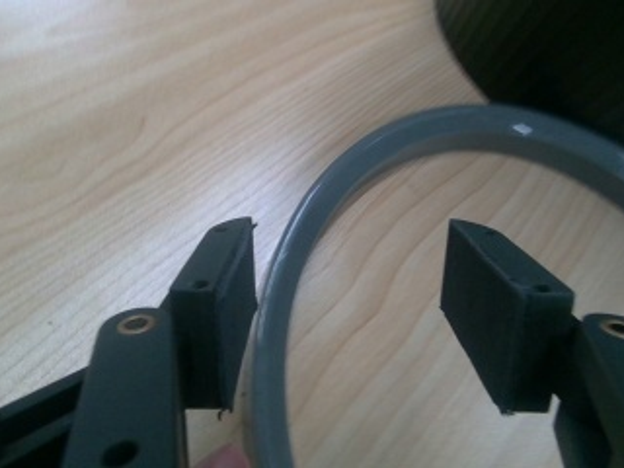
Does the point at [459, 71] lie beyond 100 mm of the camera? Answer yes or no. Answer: Yes.
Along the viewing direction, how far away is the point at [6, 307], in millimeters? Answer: 142 mm.
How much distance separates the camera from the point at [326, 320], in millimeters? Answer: 165 mm.
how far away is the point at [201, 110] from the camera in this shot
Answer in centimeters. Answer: 19.1 cm.
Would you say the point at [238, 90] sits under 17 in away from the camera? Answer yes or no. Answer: Yes.
